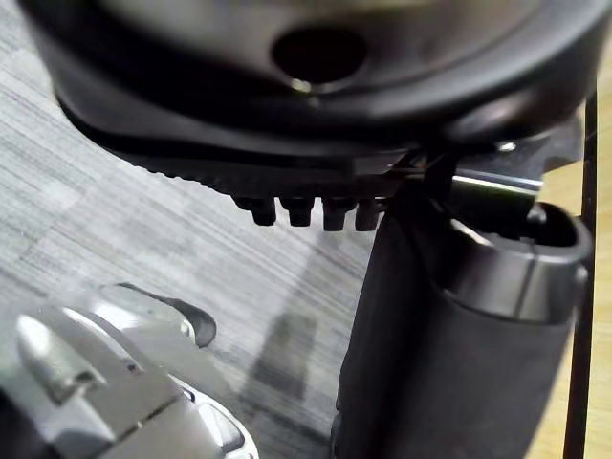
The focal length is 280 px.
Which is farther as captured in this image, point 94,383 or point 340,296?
point 340,296

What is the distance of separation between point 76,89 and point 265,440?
633 millimetres

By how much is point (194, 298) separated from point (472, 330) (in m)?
0.56

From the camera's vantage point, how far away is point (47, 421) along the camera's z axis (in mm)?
100

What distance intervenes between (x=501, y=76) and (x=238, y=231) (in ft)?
1.87

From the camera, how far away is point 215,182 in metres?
0.08

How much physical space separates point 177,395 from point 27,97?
65.2 cm

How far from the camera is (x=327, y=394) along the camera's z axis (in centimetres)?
59.8

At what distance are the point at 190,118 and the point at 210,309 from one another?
1.782 feet

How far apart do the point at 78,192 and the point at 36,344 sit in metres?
0.51

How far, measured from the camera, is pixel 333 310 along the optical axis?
2.067 ft

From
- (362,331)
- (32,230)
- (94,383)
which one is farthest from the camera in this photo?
(32,230)

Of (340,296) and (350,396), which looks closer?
(350,396)

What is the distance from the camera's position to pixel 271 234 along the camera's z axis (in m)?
0.60

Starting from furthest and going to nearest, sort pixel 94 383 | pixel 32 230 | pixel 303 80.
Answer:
pixel 32 230
pixel 94 383
pixel 303 80

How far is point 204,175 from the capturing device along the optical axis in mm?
70

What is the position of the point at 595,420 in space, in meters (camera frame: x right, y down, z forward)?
(0.234, 0.148, 0.236)

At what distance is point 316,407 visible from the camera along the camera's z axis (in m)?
0.58

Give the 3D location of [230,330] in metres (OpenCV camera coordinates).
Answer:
(-0.168, 0.163, 0.548)

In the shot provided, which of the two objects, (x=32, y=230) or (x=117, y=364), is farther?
(x=32, y=230)

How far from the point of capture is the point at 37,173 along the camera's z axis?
0.48m

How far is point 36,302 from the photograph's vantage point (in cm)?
45.2

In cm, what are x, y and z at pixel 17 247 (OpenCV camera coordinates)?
(-48.6, 0.2, 45.4)
